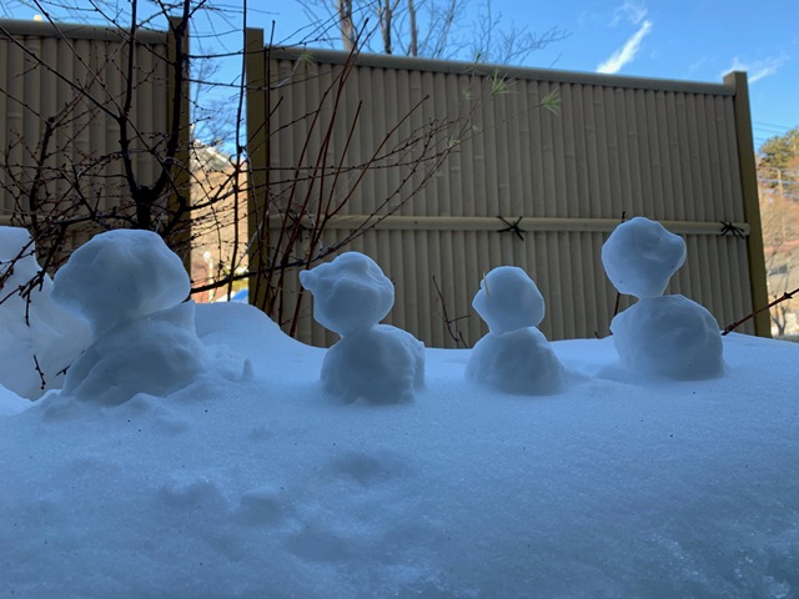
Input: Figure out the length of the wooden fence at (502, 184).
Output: 192 cm
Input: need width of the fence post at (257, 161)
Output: 6 cm
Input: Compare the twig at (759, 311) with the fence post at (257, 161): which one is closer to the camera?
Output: the twig
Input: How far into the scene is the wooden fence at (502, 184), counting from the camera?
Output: 289 cm
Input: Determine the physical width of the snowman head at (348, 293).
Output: 10 cm
